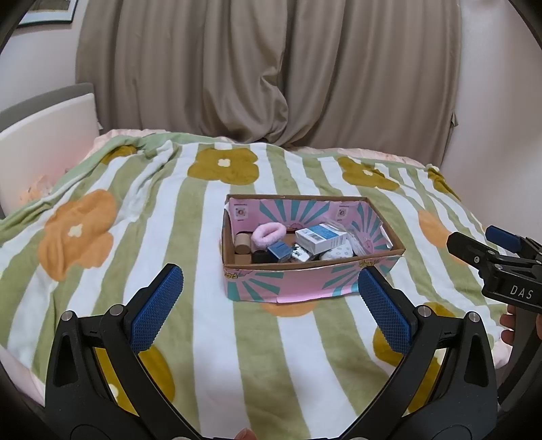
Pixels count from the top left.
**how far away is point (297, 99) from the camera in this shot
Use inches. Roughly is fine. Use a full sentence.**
The camera is separated from point (297, 99) by 31in.

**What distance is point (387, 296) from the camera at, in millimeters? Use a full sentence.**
Measured from the camera, point (387, 296) is 78mm away.

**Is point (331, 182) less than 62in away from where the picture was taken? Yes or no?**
Yes

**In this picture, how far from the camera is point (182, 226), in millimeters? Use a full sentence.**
The camera is separated from point (182, 226) by 470mm.

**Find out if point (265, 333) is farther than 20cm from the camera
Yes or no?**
Yes

